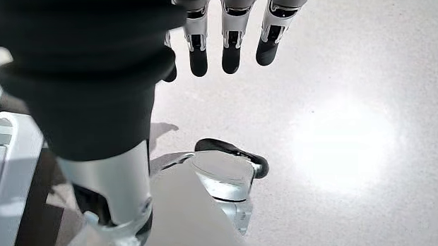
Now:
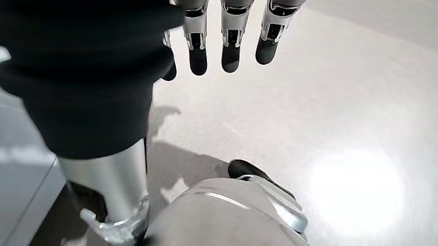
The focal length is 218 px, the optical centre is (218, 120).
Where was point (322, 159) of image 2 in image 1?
[281, 114]
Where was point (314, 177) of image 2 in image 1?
[279, 133]
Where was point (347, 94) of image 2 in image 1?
[284, 46]
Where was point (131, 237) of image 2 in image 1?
on the gripper
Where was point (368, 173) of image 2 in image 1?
[325, 112]
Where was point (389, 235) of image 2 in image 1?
[363, 161]
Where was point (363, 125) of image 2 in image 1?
[307, 69]
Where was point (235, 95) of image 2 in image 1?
[180, 82]
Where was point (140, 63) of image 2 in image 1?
on the gripper
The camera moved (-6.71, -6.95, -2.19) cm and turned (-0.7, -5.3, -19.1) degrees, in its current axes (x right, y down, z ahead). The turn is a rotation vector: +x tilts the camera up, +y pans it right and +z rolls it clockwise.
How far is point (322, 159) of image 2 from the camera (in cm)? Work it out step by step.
Match in image 1: (281, 114)
Lens distortion: small
Without the rotation = (281, 114) rotated by (0.7, 5.3, 19.1) degrees = (302, 136)
Shift in y = 136 − 159 = -23 px
Pixels from centre = 136 − 120 = 16 px
Depth = (focal length × move down − pixels from centre × move ahead) ÷ shift = (218 × (-6.95) − 16 × (-2.19)) ÷ (-23) = (-1515.1 − (-35.04)) ÷ (-23) = -1480.06 ÷ (-23) = 64.4 cm
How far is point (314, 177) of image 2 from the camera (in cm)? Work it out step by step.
Match in image 1: (279, 133)
Lens distortion: small
Without the rotation = (279, 133) rotated by (0.7, 5.3, 19.1) degrees = (293, 154)
Shift in y = 154 − 177 = -23 px
Pixels from centre = 154 − 120 = 34 px
Depth = (focal length × move down − pixels from centre × move ahead) ÷ shift = (218 × (-6.95) − 34 × (-2.19)) ÷ (-23) = (-1515.1 − (-74.46)) ÷ (-23) = -1440.64 ÷ (-23) = 62.6 cm
